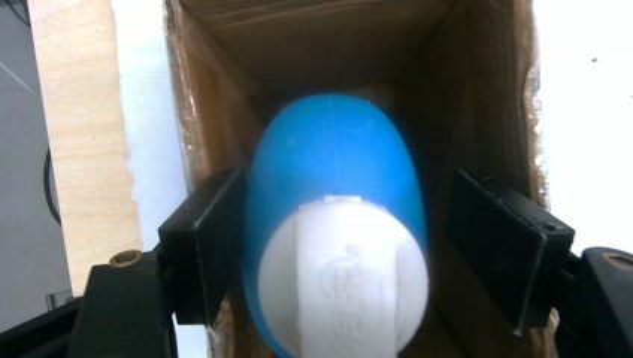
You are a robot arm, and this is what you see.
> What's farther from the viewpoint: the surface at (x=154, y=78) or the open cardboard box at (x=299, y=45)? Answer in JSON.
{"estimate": "surface at (x=154, y=78)"}
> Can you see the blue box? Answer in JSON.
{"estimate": false}
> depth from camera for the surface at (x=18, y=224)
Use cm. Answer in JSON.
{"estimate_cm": 98.5}
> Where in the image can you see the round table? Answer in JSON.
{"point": null}
